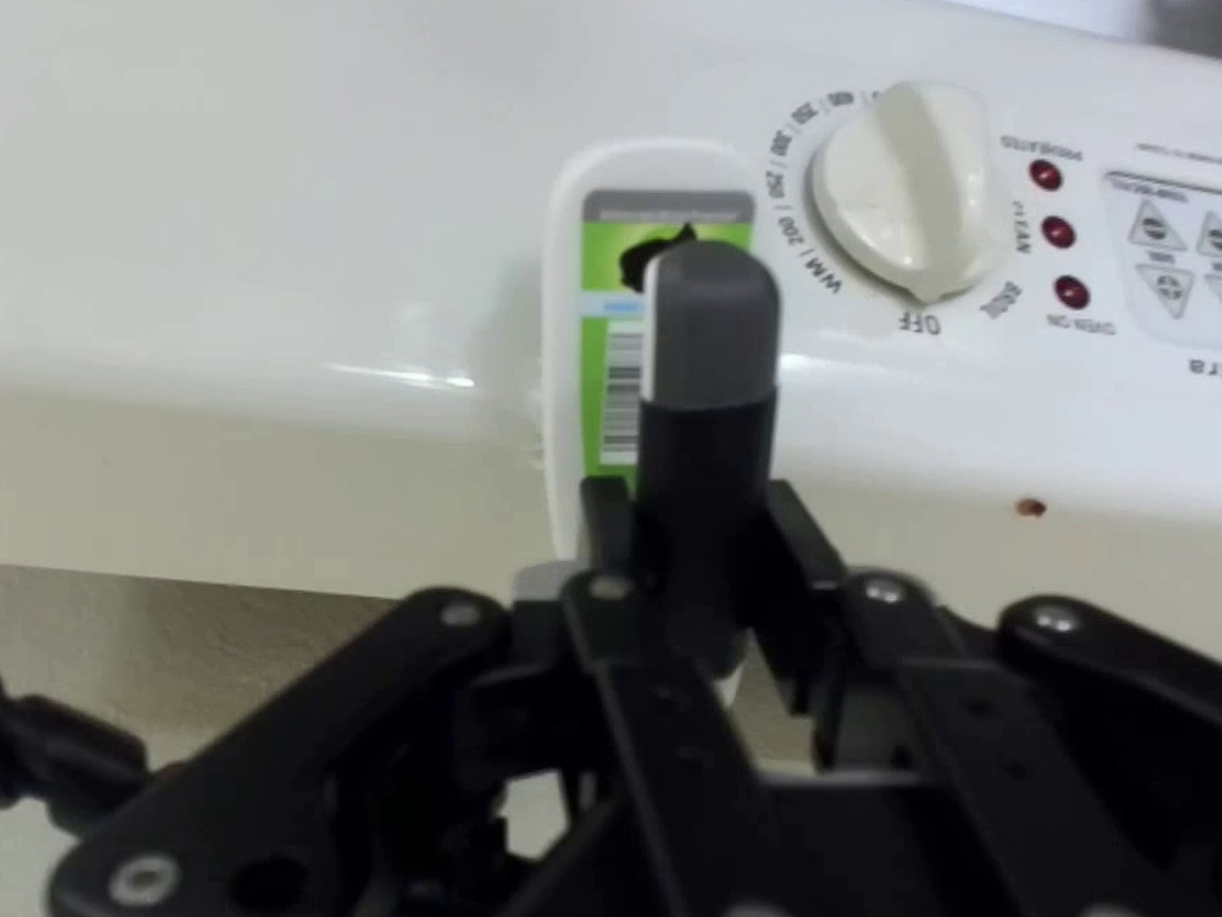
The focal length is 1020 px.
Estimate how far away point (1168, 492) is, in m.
0.236
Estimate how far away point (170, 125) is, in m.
0.215
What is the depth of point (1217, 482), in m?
0.239
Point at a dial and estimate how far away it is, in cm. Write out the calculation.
Pixel: (908, 189)
Edge pixels: (883, 93), (935, 299)
Apparent size = √((935 - 883)² + (299 - 93)²) = 212 px
Real size ≈ 5.1 cm
Depth = focal length × real size / apparent size = 1020 × 5.1 / 212 = 24.5 cm
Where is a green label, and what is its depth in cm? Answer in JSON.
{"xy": [636, 221], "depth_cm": 16.5}
